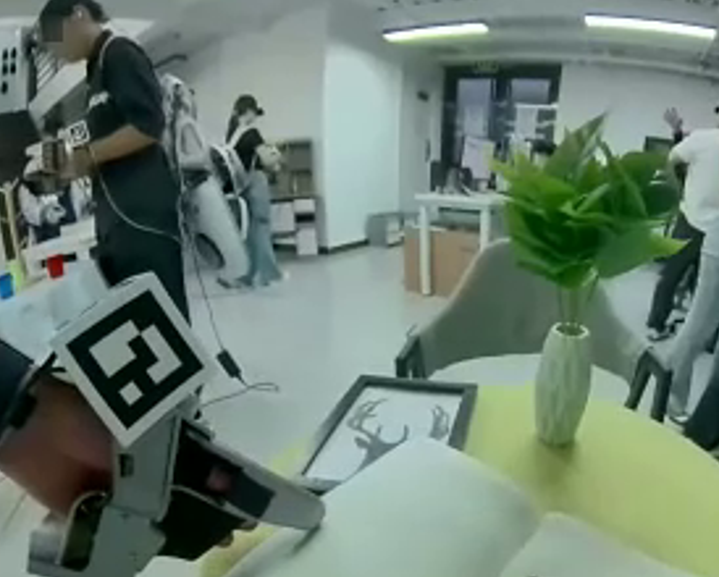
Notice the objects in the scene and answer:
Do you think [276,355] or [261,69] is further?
[261,69]

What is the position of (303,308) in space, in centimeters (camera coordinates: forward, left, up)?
(324.4, 42.7, -14.4)

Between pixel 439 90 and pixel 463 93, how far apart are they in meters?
0.372

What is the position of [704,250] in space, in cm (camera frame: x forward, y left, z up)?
(106.1, -116.5, 21.1)

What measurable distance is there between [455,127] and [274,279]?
10.913ft

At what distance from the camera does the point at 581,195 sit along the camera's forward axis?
0.239 metres

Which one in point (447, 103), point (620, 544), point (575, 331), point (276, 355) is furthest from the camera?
point (447, 103)

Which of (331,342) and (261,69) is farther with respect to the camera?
(261,69)

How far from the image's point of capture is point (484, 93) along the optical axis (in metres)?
5.226

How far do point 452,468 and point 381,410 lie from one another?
0.150 meters

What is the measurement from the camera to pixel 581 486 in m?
0.289

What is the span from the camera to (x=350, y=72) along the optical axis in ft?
15.628

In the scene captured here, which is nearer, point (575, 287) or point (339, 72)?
point (575, 287)

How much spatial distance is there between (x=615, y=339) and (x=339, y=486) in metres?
0.690

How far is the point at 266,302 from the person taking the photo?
3.497 meters

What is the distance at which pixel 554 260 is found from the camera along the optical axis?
23.9 centimetres

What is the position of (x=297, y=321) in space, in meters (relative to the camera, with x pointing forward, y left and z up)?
(3.009, 0.436, -0.223)

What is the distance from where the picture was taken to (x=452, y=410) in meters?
0.430

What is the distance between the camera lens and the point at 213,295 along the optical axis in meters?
3.920

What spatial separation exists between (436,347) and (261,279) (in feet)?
10.826

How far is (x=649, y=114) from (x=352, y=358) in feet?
15.254

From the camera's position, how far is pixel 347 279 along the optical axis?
3895 millimetres

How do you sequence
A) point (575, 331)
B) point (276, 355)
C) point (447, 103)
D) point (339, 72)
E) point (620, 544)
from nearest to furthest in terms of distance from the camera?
1. point (620, 544)
2. point (575, 331)
3. point (276, 355)
4. point (339, 72)
5. point (447, 103)
